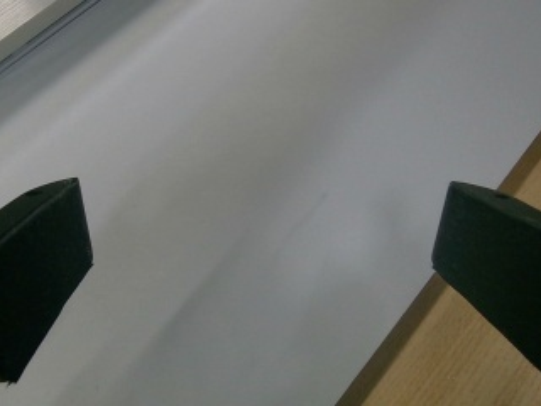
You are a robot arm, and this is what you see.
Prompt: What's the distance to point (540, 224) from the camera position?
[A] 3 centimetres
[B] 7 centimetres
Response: [B]

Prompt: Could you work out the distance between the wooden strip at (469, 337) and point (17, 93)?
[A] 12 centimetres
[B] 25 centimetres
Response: [B]

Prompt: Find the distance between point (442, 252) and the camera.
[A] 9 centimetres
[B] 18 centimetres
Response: [A]

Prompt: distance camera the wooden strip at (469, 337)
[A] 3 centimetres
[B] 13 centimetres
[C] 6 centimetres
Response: [B]

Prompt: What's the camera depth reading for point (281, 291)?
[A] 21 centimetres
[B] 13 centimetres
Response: [B]

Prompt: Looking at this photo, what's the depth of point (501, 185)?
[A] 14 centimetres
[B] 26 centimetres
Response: [A]

